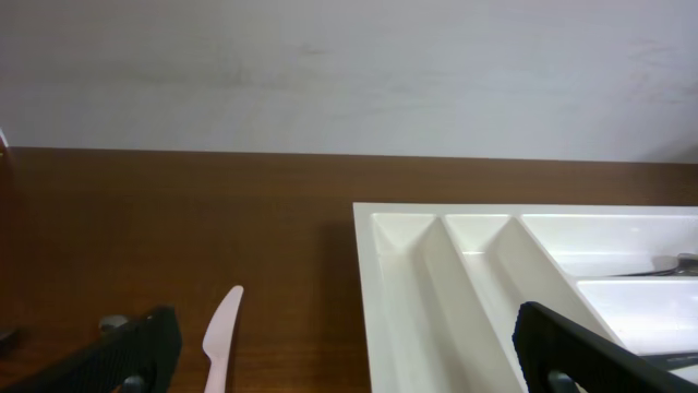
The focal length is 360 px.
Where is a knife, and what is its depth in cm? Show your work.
Location: (219, 333)
Endpoints: (205, 336), (231, 340)
Size in the image = sqrt((231 - 205)^2 + (340 - 336)^2) = 26 px
Physical size ≈ 2.2 cm
Distance from the camera = focal length * physical size / size in the image = 360 * 2.2 / 26 = 30.5 cm
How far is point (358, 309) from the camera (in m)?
0.316
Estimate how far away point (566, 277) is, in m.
0.299
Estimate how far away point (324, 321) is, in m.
0.302
